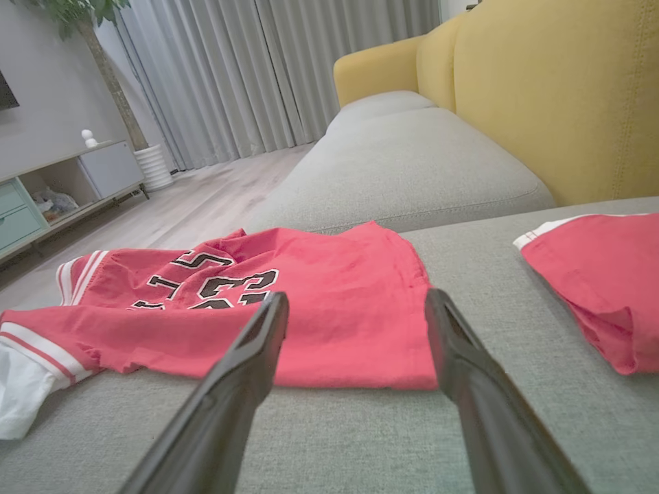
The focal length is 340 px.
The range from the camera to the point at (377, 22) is 3.05 m.
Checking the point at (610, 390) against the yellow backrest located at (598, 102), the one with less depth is the point at (610, 390).
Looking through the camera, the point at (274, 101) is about 3.43 m away.
